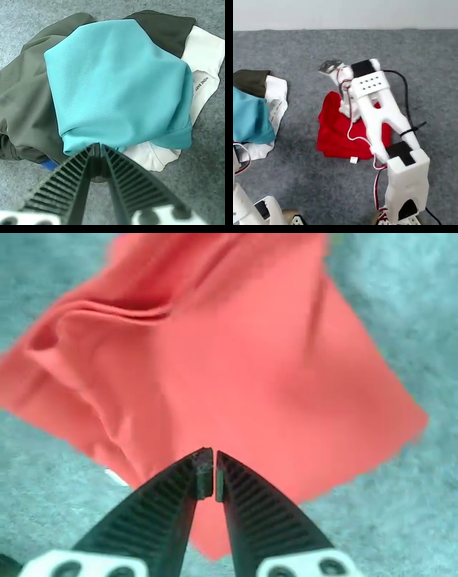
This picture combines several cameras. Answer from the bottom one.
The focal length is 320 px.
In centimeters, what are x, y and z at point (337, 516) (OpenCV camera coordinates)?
(7.1, 7.8, 22.8)

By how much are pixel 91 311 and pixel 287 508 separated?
5.17 inches

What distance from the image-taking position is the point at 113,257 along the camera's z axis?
0.490ft

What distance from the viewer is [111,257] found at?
0.151 meters

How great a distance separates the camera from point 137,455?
8.02 inches

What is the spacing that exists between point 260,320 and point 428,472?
0.484ft

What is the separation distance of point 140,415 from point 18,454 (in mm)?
88

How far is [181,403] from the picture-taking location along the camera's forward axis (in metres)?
0.191

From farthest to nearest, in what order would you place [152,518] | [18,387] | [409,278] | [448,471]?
[448,471] → [18,387] → [409,278] → [152,518]

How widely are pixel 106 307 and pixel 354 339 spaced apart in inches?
4.99

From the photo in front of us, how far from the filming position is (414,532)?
9.19 inches

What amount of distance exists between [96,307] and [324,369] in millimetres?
121

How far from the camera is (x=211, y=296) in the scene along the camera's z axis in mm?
160

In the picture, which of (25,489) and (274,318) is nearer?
(274,318)

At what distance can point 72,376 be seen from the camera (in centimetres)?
17.5

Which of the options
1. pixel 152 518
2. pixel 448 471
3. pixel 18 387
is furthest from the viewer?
pixel 448 471

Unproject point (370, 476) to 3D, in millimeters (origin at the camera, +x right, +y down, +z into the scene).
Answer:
(88, 46, 211)

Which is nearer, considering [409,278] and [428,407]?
[409,278]

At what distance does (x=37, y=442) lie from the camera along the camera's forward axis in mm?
205

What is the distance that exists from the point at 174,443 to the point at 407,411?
140 mm

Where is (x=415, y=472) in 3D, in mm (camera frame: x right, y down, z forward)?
(116, 43, 209)

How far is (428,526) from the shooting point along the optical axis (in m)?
0.230

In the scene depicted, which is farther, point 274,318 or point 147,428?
point 147,428
